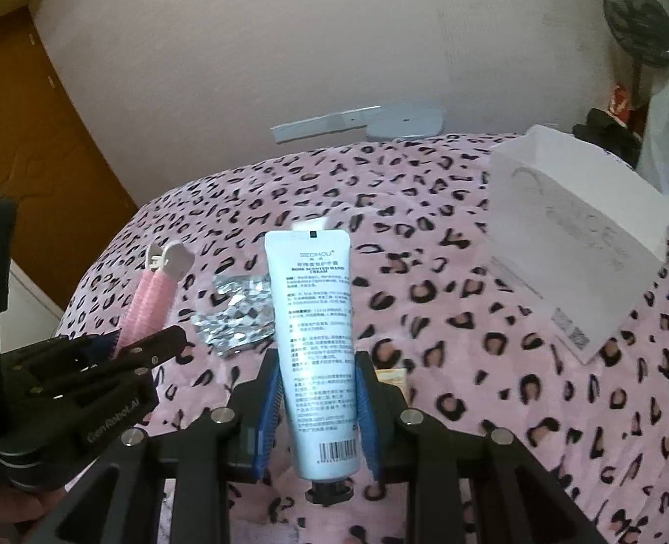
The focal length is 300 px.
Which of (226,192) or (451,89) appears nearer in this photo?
(226,192)

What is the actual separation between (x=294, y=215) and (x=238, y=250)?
0.114m

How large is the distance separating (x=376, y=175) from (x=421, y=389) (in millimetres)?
419

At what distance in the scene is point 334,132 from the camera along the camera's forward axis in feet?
4.162

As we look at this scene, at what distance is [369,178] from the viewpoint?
562 mm

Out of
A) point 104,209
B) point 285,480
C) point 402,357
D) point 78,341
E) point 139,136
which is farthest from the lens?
point 104,209

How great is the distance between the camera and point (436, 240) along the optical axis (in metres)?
0.413

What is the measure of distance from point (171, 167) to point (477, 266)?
170.1 cm

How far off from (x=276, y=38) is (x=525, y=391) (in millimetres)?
1349

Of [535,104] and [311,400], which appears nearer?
[311,400]

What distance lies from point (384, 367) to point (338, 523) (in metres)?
0.171

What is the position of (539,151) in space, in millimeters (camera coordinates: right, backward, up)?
(243, -278, 142)

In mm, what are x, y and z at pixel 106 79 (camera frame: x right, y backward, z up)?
(-1203, -1044, 1057)

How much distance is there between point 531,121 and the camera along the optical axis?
104.0 centimetres

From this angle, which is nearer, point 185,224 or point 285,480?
point 285,480

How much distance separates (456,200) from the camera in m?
0.469

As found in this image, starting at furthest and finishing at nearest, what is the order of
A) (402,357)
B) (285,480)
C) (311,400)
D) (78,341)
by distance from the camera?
(402,357)
(285,480)
(78,341)
(311,400)

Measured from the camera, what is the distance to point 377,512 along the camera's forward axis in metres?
0.212

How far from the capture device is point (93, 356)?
0.448 feet

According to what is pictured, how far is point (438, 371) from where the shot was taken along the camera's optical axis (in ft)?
0.965

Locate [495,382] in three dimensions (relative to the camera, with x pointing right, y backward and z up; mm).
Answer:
(165, -265, -111)

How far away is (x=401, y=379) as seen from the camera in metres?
0.258

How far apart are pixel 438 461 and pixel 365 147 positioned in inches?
26.44
